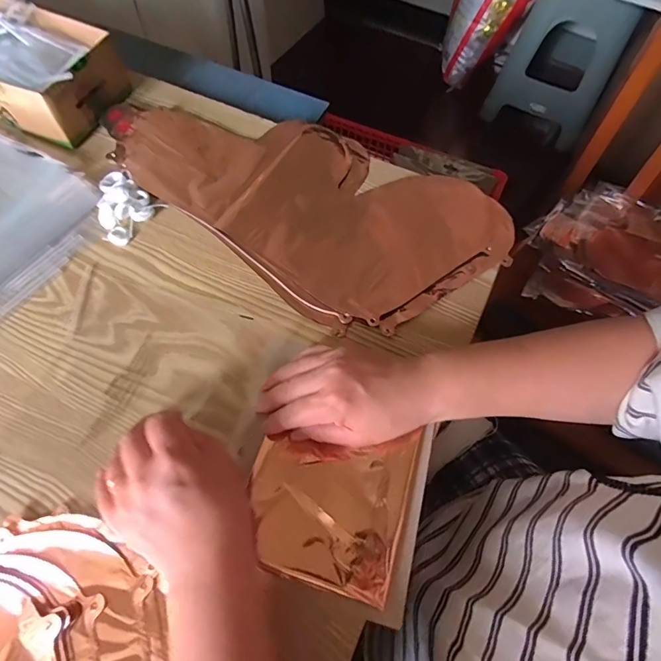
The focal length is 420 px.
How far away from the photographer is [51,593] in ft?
0.99

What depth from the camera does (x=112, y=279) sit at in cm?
42.6

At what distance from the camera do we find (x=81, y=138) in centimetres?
51.3

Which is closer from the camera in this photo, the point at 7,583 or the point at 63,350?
the point at 7,583

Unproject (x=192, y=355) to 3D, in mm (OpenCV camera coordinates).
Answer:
(-129, 24, 391)

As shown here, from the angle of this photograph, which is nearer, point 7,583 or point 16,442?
point 7,583

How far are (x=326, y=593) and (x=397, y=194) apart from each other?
0.40 m

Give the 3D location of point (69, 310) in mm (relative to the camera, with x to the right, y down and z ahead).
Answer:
(-255, -19, 409)

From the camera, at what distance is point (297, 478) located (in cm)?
33.7

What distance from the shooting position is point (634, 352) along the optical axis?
302 mm

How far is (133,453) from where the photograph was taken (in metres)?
0.28

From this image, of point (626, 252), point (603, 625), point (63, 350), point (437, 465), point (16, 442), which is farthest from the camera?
point (626, 252)

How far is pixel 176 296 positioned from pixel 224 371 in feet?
0.32

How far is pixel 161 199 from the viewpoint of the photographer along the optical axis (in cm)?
47.4

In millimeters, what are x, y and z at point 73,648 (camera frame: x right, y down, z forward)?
(-178, 221, 291)

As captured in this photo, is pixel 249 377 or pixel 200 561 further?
pixel 249 377

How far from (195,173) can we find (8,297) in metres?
0.23

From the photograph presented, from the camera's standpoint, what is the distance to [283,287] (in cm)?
42.4

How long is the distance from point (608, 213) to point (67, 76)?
88.6cm

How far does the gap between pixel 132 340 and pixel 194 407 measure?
3.73 inches

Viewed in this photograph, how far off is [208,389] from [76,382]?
120 mm

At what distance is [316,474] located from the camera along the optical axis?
0.34 meters

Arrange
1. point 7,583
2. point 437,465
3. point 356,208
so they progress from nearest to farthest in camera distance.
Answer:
point 7,583 → point 356,208 → point 437,465
